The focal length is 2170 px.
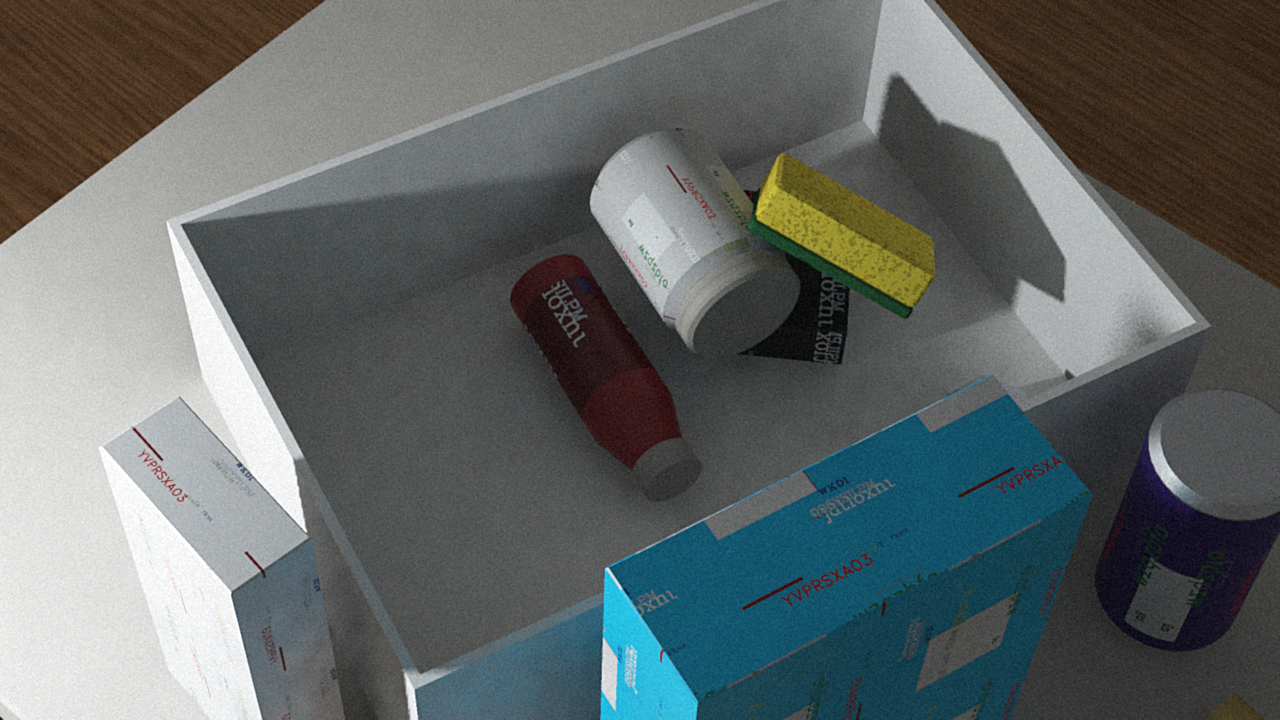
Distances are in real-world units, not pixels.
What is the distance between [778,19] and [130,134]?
1.422m

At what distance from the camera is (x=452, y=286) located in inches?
42.92

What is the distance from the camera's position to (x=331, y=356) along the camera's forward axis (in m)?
1.063

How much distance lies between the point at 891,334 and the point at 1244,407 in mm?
213

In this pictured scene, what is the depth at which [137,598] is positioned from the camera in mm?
984

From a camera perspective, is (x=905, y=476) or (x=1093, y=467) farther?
(x=1093, y=467)

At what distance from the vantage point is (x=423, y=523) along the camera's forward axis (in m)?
1.008

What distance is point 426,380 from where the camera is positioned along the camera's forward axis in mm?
1056

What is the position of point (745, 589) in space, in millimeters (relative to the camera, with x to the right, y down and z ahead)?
(36, 78, 735)

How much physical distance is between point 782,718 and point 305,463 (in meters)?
0.241

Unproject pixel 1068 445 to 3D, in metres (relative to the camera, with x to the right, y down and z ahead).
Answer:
(0.190, 0.038, 0.962)

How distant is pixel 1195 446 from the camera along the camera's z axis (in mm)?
902

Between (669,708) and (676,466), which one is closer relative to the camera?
(669,708)

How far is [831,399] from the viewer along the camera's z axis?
105.6 centimetres

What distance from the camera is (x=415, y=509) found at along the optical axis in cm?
101.3

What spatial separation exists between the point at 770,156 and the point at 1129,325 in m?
0.236

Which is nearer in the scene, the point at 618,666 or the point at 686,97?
the point at 618,666
